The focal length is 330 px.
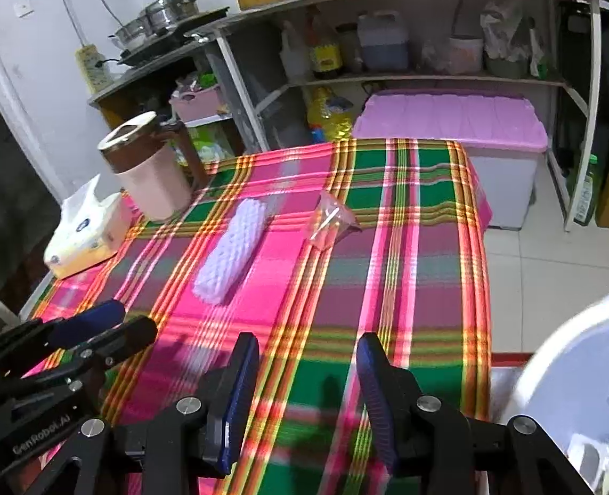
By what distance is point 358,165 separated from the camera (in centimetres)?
37.5

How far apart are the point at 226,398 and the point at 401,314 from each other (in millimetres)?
174

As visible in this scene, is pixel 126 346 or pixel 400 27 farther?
pixel 400 27

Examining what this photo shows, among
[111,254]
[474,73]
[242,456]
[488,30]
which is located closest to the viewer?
[242,456]

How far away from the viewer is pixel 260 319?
0.851 feet

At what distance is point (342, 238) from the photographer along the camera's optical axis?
11.75 inches

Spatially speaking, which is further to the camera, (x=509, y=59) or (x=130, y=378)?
(x=509, y=59)

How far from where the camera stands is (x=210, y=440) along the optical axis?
6.5 centimetres

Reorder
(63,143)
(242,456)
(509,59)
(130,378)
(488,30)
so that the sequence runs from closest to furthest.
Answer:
(242,456) → (130,378) → (488,30) → (509,59) → (63,143)

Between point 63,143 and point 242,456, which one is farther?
point 63,143

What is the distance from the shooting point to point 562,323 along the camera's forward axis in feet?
2.02

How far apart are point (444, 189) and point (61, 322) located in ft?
1.12

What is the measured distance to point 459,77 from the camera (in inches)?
33.01

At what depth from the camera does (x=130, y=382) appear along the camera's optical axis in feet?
0.80

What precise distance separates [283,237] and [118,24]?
5.172ft

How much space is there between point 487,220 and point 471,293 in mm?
227

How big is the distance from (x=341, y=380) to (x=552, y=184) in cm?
119.3

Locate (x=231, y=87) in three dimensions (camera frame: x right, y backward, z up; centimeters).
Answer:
(-22.4, -91.0, 49.6)

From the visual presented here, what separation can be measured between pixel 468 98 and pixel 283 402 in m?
1.01

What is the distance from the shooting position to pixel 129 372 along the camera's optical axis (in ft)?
0.83

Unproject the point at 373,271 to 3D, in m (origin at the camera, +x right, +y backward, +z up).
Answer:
(0.056, -0.261, -0.019)

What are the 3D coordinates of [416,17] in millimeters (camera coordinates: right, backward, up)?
(390, -893, 812)

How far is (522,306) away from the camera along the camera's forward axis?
2.265 feet
